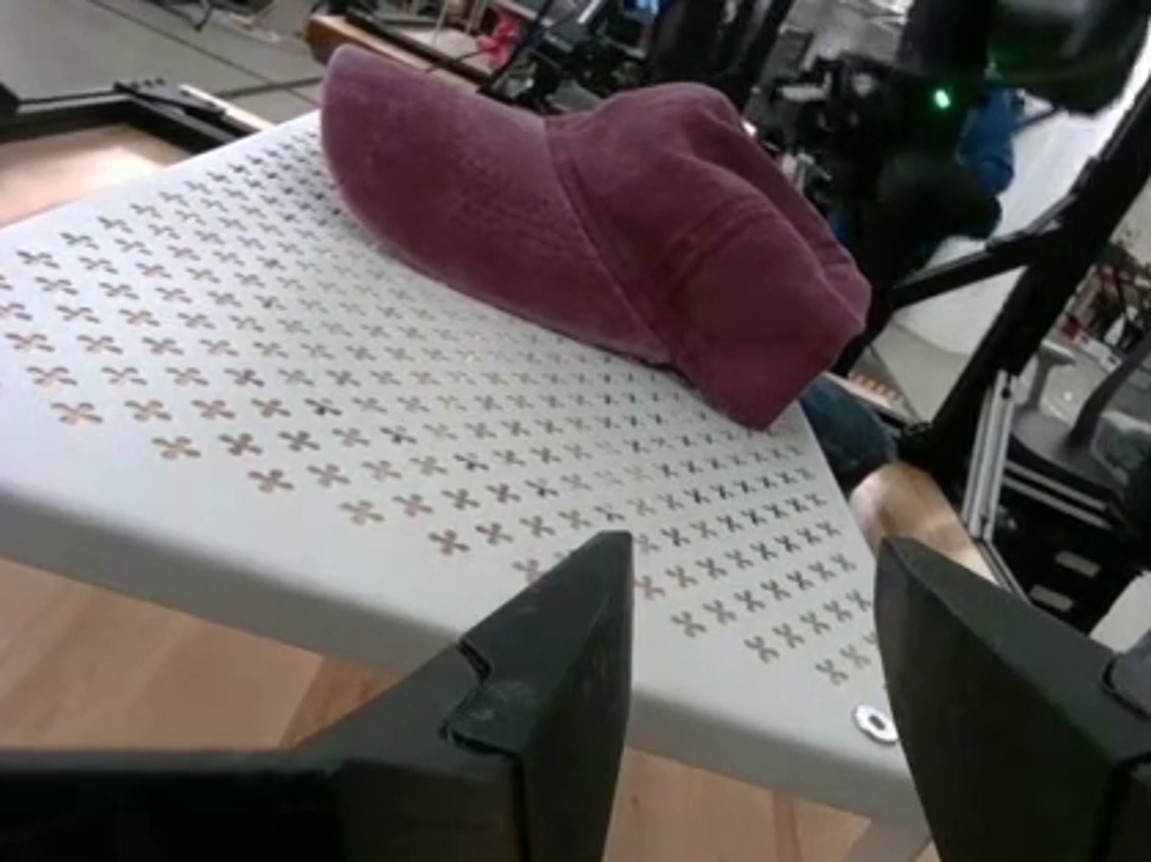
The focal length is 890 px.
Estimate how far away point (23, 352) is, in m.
0.156
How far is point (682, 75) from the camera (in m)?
0.696
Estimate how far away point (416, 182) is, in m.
0.278
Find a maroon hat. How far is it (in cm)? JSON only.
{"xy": [613, 218], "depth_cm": 28.7}
